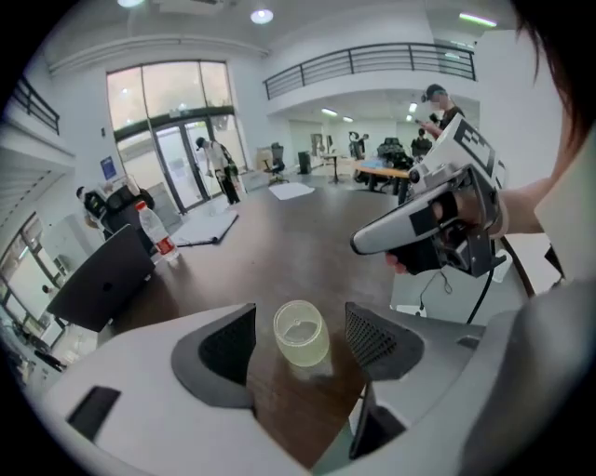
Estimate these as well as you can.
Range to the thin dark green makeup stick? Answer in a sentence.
There isn't a thin dark green makeup stick in this view.
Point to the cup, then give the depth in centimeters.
(301, 335), 20.4 cm
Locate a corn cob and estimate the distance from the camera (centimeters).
There isn't a corn cob in this view.
